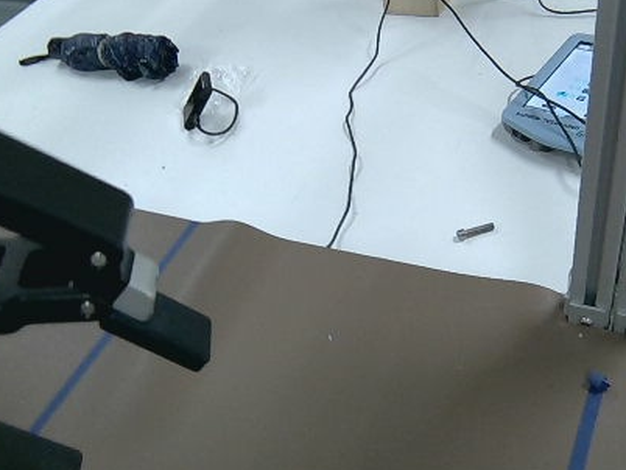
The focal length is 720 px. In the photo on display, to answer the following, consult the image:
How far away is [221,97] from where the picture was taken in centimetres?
108.4

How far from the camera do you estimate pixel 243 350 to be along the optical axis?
0.59 m

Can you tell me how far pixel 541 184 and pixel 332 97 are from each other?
34.4 cm

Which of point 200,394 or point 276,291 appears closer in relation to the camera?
point 200,394

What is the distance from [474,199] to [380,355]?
0.32m

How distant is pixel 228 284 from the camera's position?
2.129 ft

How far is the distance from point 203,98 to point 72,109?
244mm

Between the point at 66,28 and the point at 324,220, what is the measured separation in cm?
76.7

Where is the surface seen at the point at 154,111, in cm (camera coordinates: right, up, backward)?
(-23.3, 18.3, -109.0)

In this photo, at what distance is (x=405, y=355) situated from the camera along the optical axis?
21.84 inches

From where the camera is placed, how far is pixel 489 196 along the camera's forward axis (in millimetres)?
820

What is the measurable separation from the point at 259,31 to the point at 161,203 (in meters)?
0.42

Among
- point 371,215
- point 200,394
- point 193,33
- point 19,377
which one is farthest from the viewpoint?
point 193,33

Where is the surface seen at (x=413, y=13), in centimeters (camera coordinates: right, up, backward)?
(16.0, 35.3, -115.5)

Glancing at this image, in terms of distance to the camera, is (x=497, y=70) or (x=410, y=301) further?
(x=497, y=70)

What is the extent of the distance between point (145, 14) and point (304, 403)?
0.99m

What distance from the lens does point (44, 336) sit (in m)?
0.65

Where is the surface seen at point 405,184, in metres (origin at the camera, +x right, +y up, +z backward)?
(0.112, 0.061, -0.865)

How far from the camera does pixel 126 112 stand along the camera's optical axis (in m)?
1.10

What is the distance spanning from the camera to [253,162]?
954 mm

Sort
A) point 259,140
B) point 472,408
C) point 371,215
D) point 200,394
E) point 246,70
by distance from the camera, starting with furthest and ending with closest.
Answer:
point 246,70, point 259,140, point 371,215, point 200,394, point 472,408

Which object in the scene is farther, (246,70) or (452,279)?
(246,70)

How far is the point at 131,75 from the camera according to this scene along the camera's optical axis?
1160 millimetres
